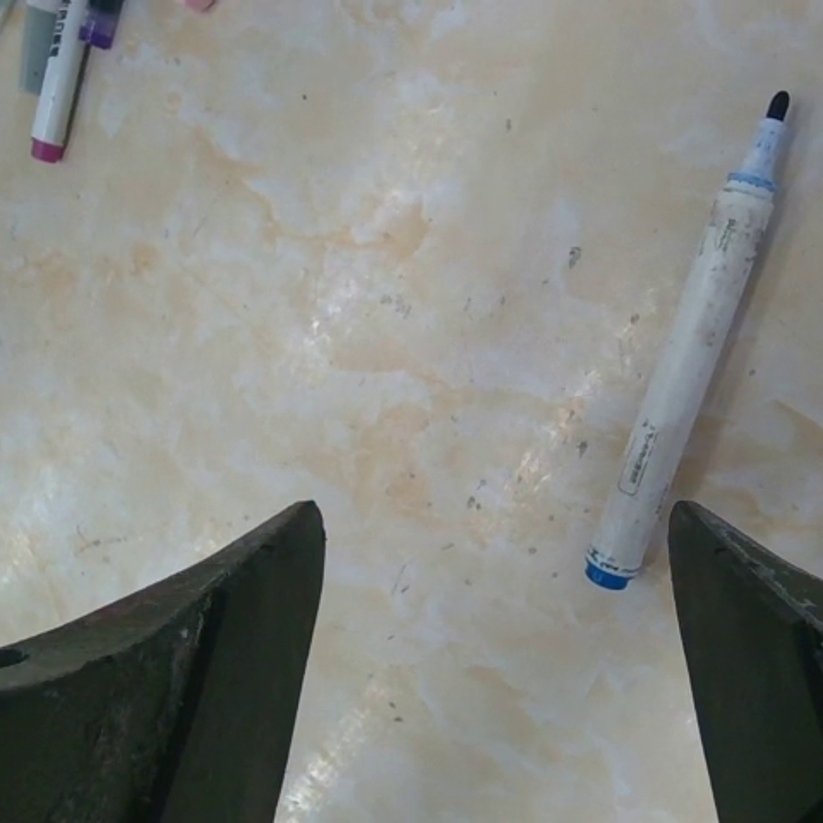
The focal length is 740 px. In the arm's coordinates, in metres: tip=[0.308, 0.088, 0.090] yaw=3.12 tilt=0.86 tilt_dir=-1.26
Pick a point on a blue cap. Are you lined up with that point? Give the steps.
Blue cap: pixel (604, 578)
Spot straight below the gripper: (593, 467)
Gap right in the picture ≈ 0.008 m
Gap up in the picture ≈ -0.029 m
Picture right, in the arm's axes = (cos(yaw), sin(yaw)) = (cos(3.12), sin(3.12)) = (-1.000, 0.022)
Picture up, in the arm's axes = (-sin(yaw), cos(yaw)) = (-0.022, -1.000)
Move = gap right × picture right + gap up × picture up = 0.008 × (-1.000, 0.022) + (-0.029) × (-0.022, -1.000) = (-0.007, 0.029) m
Goal = tip + move = (0.308, 0.088) + (-0.007, 0.029) = (0.301, 0.117) m
Length of the move = √((-0.007)² + 0.029²) = 0.030 m
Lined up (within 0.02 m)? 0.030 ≥ 0.02, so no
